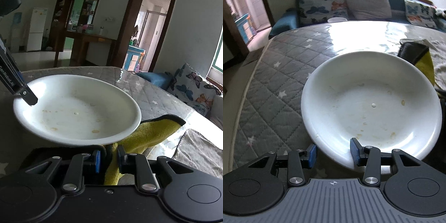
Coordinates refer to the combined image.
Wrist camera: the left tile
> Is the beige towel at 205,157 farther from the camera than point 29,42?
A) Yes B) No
B)
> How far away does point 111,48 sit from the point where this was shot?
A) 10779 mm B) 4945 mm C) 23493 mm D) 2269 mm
D)
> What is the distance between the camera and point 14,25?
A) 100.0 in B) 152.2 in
A)
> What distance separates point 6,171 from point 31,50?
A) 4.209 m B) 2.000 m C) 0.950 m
A)
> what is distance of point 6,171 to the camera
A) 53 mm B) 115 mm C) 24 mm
B)
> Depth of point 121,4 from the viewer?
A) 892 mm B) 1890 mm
B)
